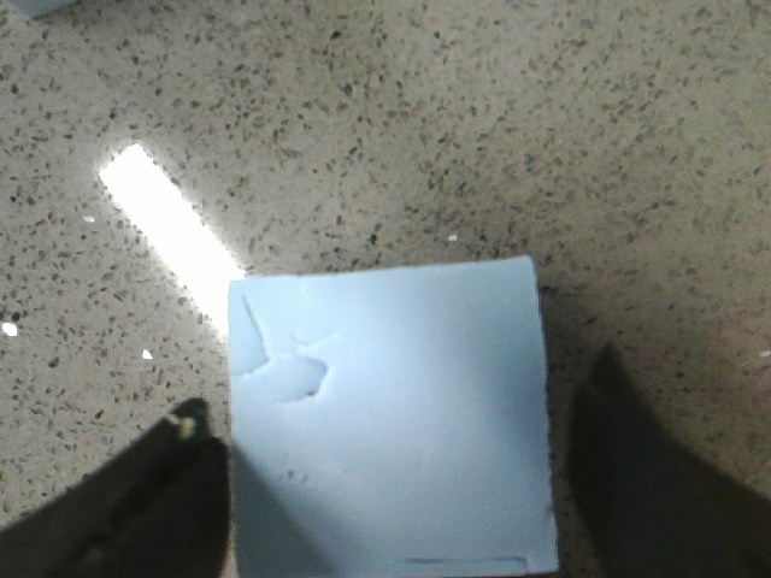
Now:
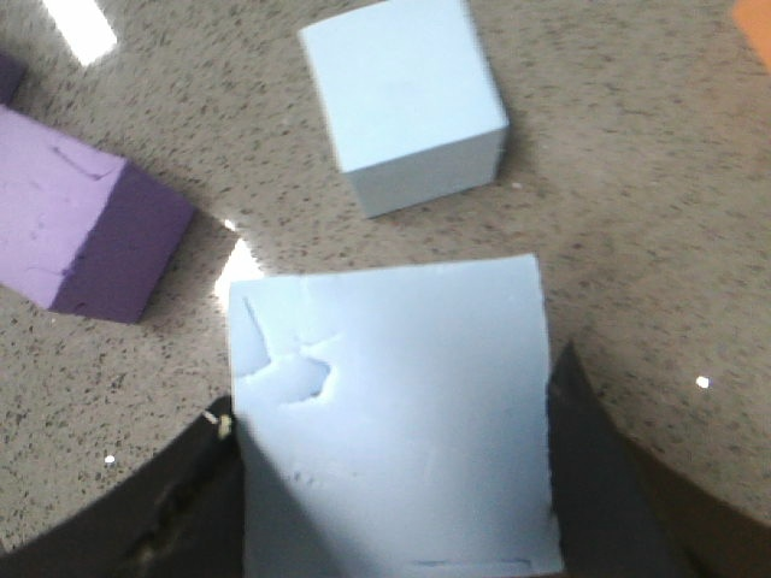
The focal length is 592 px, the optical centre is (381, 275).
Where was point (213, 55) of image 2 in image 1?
out of view
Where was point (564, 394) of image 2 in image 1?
on the gripper
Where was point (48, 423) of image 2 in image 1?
out of view
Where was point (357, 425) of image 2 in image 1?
moved
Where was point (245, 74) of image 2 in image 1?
out of view
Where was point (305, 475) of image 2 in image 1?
moved
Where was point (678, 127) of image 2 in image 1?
out of view
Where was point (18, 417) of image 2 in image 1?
out of view
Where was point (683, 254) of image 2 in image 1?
[477, 33]
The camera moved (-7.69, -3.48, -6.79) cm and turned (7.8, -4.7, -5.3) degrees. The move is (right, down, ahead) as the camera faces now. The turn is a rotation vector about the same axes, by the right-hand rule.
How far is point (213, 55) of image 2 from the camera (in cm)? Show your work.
In image 1: out of view, so can't triangulate
Estimated depth ≈ 28.2 cm
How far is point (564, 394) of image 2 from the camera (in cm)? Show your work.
In image 1: it moves with the camera, so can't triangulate
Estimated depth ≈ 10.5 cm
